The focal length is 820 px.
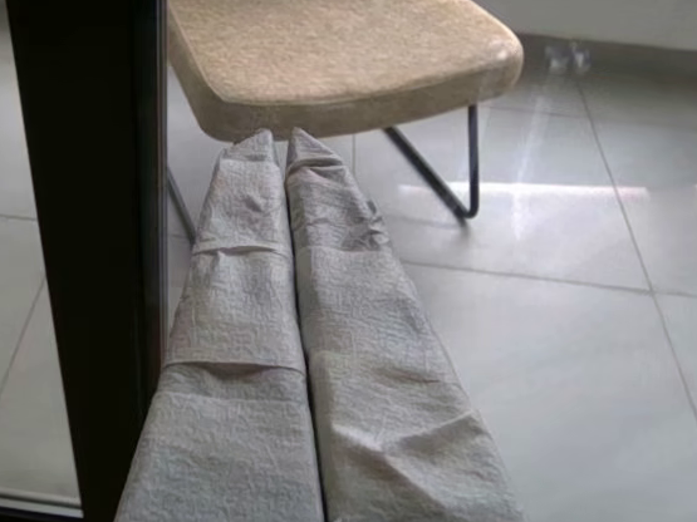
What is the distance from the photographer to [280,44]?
4.815 ft

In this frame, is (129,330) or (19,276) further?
(19,276)

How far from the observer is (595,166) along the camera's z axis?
196.6 centimetres

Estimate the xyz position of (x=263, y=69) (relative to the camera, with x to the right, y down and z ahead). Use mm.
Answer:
(-141, -325, 1389)

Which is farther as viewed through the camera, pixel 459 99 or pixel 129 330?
pixel 459 99

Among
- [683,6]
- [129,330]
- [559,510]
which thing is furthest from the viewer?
[683,6]

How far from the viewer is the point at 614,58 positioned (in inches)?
88.71

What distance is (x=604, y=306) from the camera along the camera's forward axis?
5.478 feet

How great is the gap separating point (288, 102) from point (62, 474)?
697 mm

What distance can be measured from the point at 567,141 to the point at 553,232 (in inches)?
12.47

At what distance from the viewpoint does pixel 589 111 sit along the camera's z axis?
2090mm

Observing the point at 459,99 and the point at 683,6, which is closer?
the point at 459,99

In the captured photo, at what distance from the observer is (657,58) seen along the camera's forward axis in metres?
2.26

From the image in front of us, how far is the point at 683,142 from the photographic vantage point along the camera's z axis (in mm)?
2062

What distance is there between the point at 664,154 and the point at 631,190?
0.590 feet

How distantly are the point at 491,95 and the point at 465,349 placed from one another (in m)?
0.46

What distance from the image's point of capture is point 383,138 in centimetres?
194.2

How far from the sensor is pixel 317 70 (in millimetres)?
1421

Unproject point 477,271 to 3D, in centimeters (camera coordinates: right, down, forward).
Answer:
(25.5, 2.3, 169.1)

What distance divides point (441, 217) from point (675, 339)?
49.1 centimetres

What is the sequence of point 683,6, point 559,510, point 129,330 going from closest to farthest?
point 129,330
point 559,510
point 683,6

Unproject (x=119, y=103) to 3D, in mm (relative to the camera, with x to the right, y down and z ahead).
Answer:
(-146, -101, 513)

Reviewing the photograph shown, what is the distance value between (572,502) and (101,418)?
0.86m
